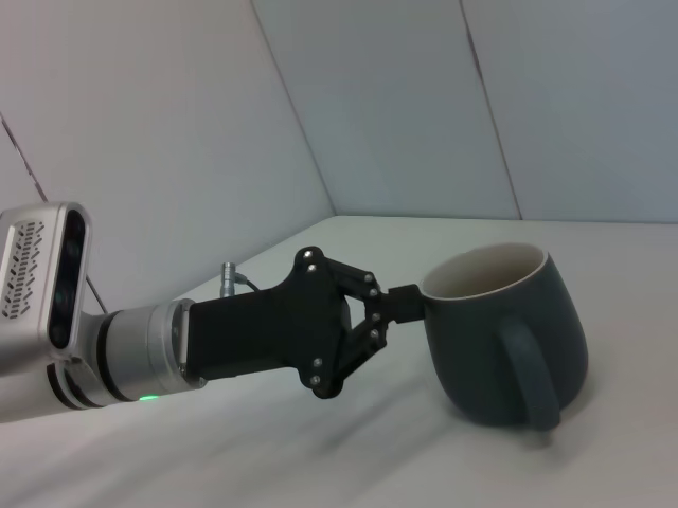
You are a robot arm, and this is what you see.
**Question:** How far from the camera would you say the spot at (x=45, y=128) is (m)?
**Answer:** Maybe 0.83 metres.

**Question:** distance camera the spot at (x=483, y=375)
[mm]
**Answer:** The camera is 387 millimetres from the spot at (x=483, y=375).

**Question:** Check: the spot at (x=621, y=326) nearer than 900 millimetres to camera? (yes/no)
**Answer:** yes

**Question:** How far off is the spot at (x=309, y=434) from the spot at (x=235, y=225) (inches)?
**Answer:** Somewhere around 22 inches.

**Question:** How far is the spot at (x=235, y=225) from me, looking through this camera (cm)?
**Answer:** It's roughly 98 centimetres from the lens.

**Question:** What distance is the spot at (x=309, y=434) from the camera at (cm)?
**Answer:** Roughly 47 centimetres from the viewpoint.

